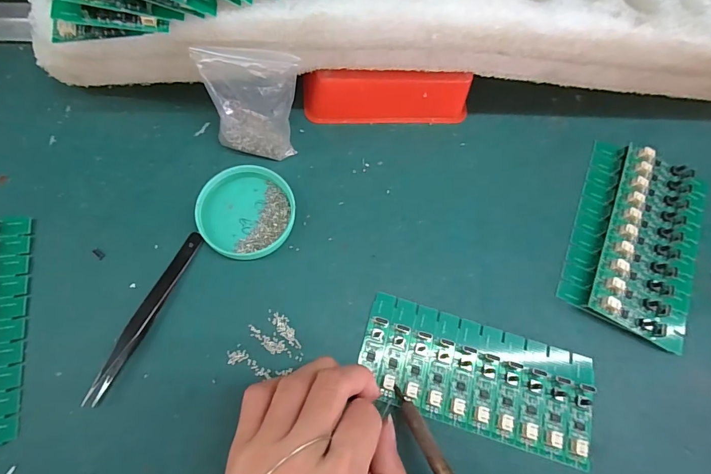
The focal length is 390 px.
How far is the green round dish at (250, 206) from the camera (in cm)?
27.5
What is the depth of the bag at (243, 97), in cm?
27.1
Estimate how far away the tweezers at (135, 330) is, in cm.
24.8
